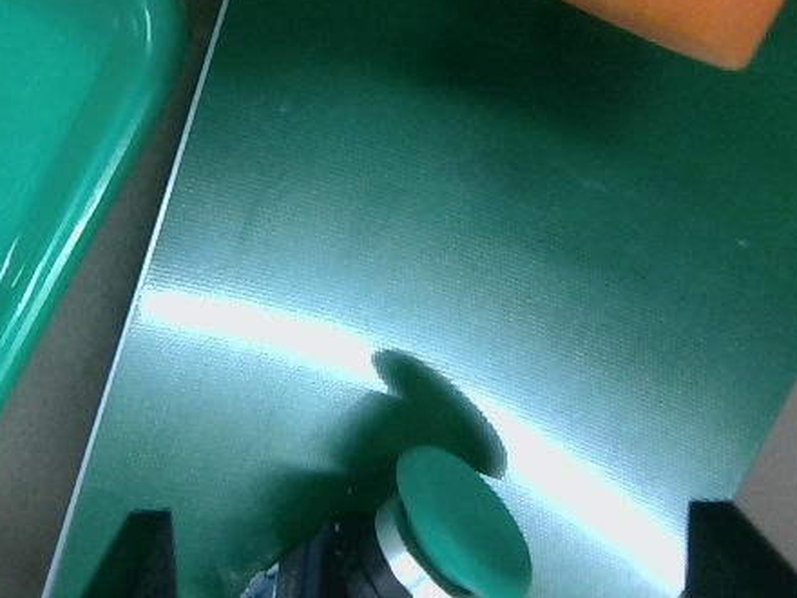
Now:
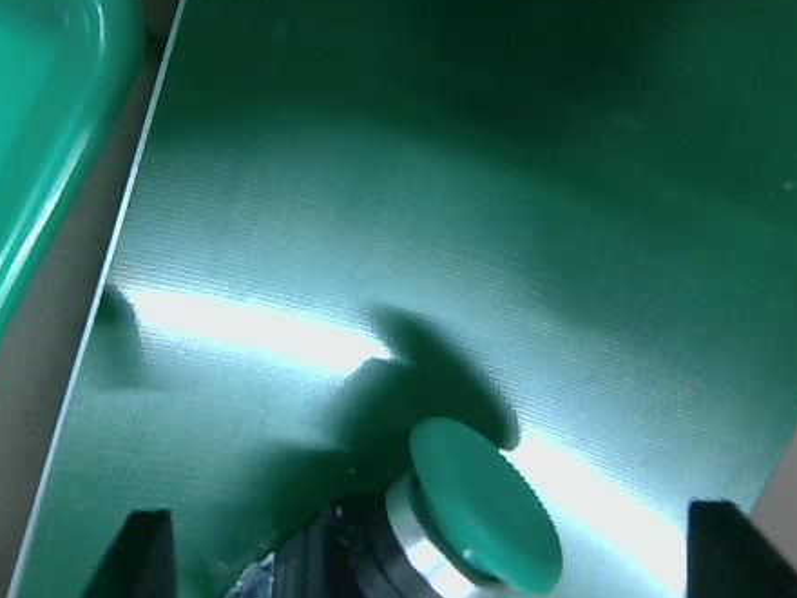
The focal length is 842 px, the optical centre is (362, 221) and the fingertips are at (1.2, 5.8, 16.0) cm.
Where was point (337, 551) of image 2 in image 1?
[333, 563]
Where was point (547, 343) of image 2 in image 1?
[529, 376]
